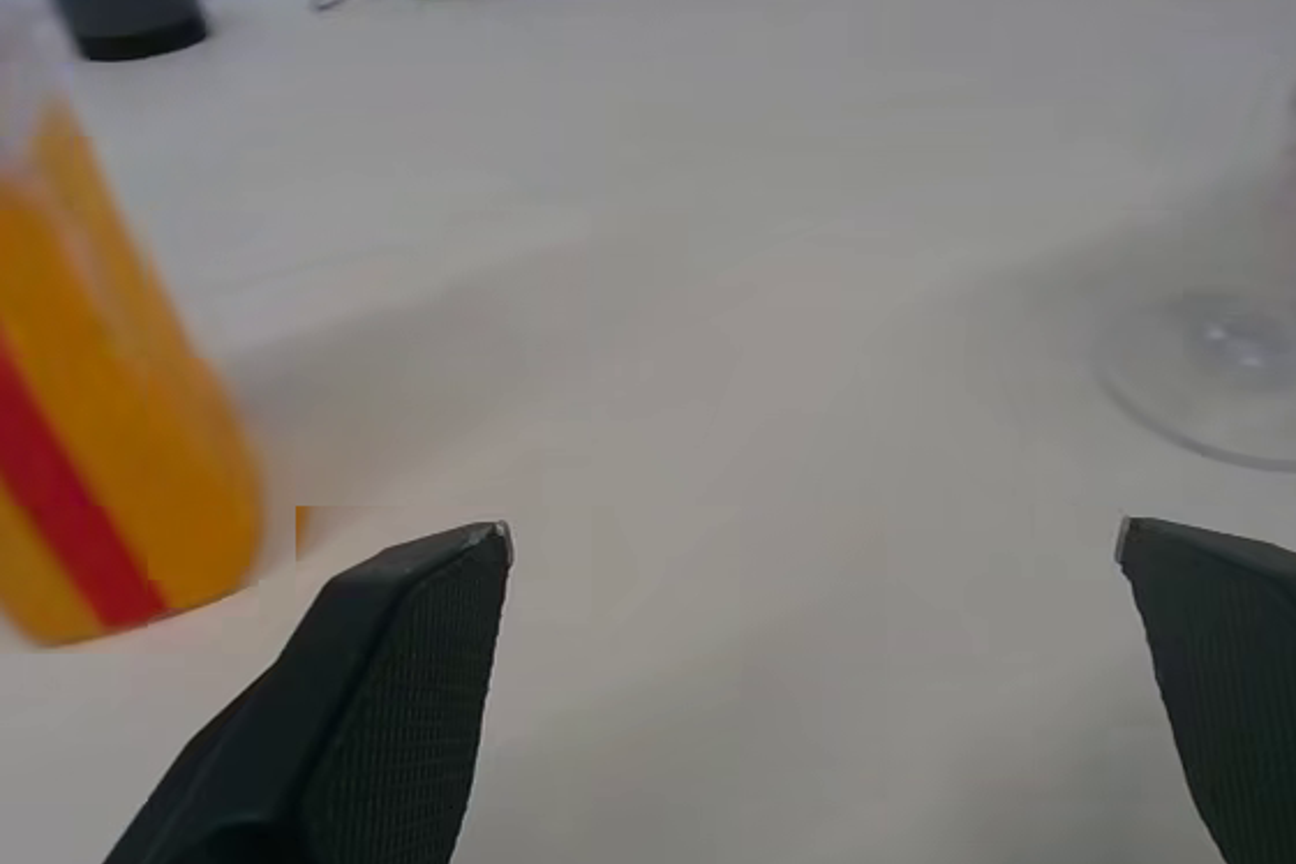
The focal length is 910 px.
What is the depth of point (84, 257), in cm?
14.1
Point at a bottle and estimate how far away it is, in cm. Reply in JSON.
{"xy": [130, 504], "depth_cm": 15.6}
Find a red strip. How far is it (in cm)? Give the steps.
Position in the image: (38, 470)
Edges: (28, 511), (81, 478)
Apparent span = sqrt((81 - 28)^2 + (511 - 478)^2) = 62 px
Physical span: about 1.0 cm
Distance = focal length * physical span / apparent span = 910 * 1.0 / 62 = 14.7 cm
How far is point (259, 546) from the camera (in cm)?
18.7
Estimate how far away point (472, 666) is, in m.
0.088
